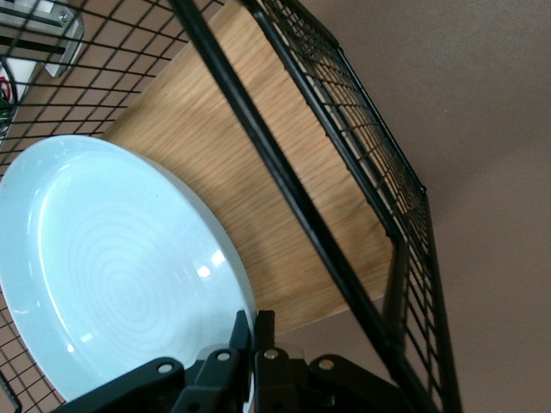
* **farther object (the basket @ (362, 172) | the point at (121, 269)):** The point at (121, 269).
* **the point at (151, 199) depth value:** 0.164 m.
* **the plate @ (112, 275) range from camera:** 0.195 m.
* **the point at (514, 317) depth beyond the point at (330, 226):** 0.122 m.
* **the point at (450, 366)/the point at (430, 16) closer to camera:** The point at (450, 366).
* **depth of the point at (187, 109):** 0.171 m.
